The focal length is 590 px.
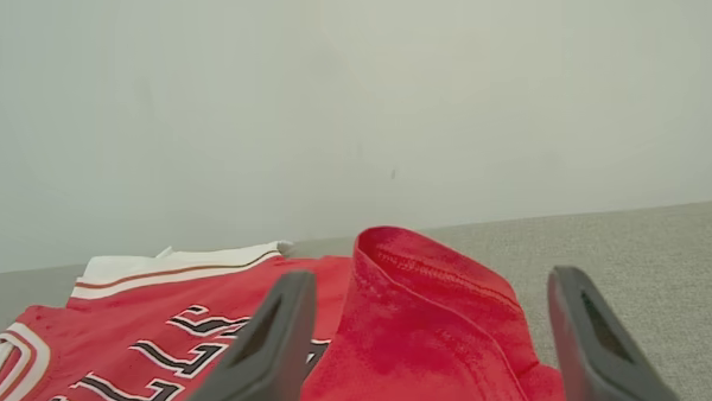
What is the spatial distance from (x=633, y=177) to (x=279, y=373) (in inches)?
24.04

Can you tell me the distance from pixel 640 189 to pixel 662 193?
25 mm

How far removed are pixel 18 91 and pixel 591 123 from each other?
0.68 metres

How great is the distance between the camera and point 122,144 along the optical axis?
0.76m

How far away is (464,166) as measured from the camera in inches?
25.85

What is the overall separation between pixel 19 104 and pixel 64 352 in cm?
48.9

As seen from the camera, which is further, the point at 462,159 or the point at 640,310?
the point at 462,159

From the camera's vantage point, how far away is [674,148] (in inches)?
23.16

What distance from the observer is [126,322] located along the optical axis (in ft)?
1.37

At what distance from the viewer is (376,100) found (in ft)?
2.15

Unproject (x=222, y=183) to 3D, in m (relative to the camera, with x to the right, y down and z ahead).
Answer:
(-0.159, -0.020, 0.744)

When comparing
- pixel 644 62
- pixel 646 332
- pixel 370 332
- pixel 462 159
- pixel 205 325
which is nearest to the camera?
pixel 370 332

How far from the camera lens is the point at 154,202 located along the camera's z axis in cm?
77.7

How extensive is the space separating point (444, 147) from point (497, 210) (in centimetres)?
9.7

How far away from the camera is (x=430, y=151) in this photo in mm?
661

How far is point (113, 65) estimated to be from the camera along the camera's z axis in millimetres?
722

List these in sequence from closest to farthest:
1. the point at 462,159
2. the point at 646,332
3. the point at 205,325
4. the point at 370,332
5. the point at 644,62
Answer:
the point at 370,332, the point at 646,332, the point at 205,325, the point at 644,62, the point at 462,159

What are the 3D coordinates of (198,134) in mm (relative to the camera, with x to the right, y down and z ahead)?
(-181, -76, 726)

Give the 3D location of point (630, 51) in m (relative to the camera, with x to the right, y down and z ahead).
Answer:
(0.279, -0.153, 0.567)

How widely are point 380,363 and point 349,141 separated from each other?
1.441ft

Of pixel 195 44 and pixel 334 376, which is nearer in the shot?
pixel 334 376

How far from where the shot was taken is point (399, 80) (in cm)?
64.0

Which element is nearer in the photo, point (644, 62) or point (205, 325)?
point (205, 325)
